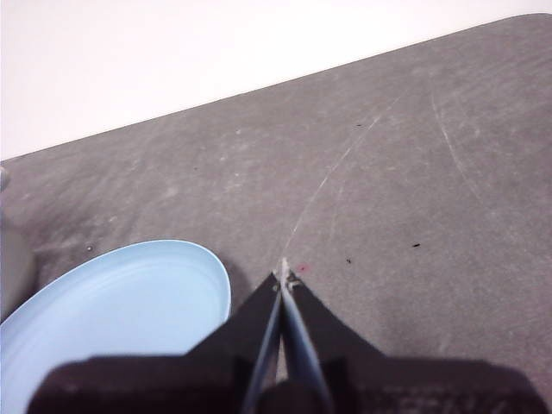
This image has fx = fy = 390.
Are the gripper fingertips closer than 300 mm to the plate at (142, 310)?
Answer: Yes
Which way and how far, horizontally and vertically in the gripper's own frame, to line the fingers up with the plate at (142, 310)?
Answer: 113 mm left, 122 mm down
